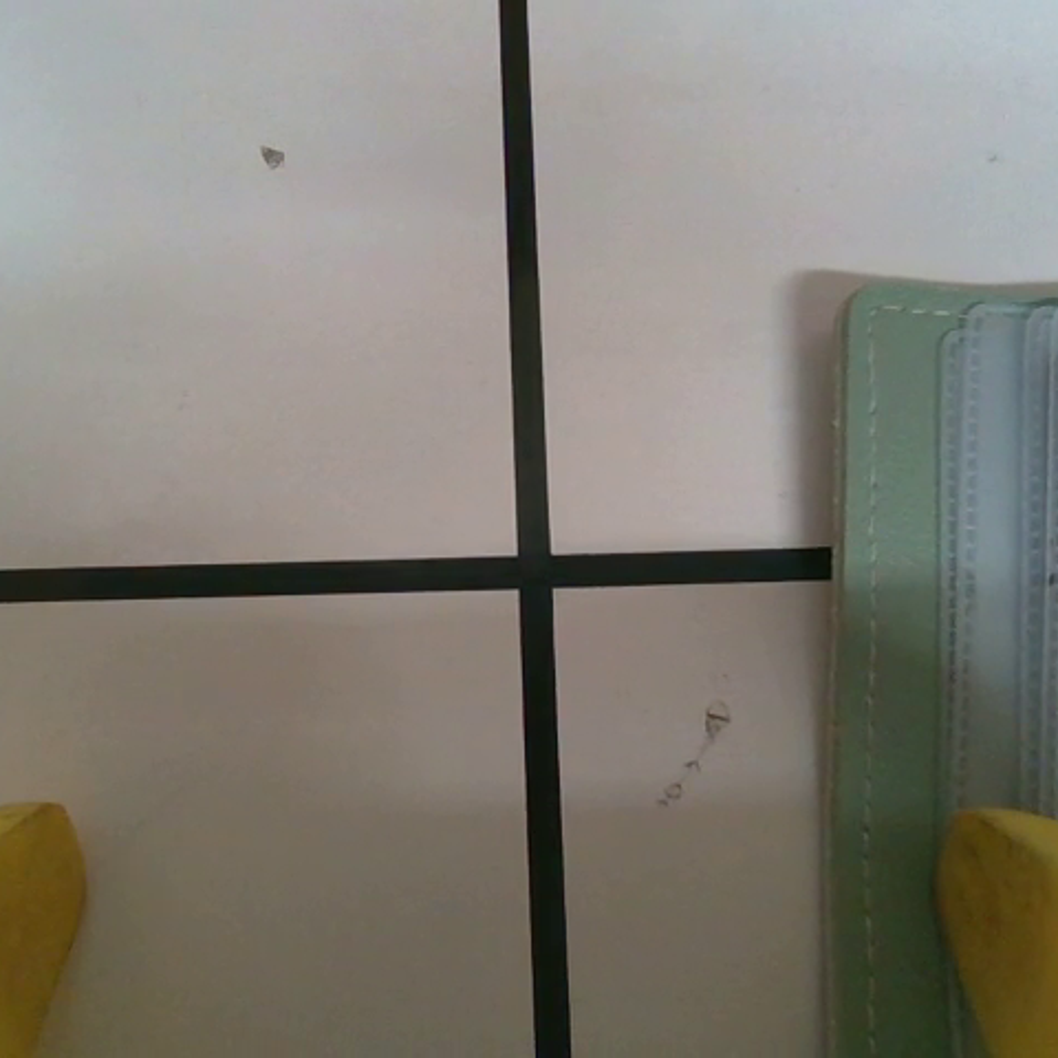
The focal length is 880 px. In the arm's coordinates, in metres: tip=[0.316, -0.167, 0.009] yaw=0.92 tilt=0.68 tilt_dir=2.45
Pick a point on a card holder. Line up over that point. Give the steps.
Card holder: at (891, 660)
Where the gripper would land: (507, 846)
Offset right in the image ≈ 0.044 m
Offset up in the image ≈ 0.020 m
Image right, in the arm's axes = (cos(yaw), sin(yaw)) = (cos(0.92), sin(0.92)) = (0.606, 0.796)
Image up, in the arm's axes = (-sin(yaw), cos(yaw)) = (-0.796, 0.606)
Move = offset right × image right + offset up × image up = 0.044 × (0.606, 0.796) + 0.020 × (-0.796, 0.606) = (0.011, 0.047) m
Goal = tip + move = (0.316, -0.167) + (0.011, 0.047) = (0.327, -0.120) m
Distance to move = √(0.011² + 0.047²) = 0.048 m
Lined up already (within 0.02 m)? 0.048 ≥ 0.02, so no
